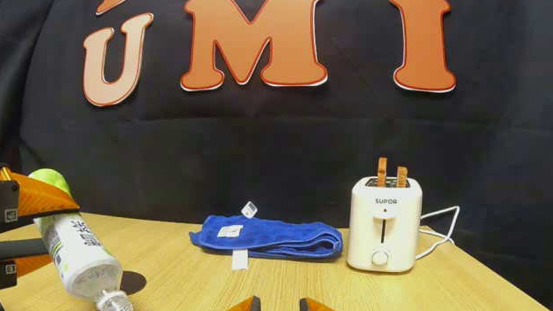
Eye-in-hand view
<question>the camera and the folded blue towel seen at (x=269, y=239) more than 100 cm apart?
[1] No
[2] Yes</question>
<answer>[1]</answer>
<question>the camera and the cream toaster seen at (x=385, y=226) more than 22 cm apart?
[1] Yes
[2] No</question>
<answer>[1]</answer>
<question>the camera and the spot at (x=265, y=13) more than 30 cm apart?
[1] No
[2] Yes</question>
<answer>[2]</answer>
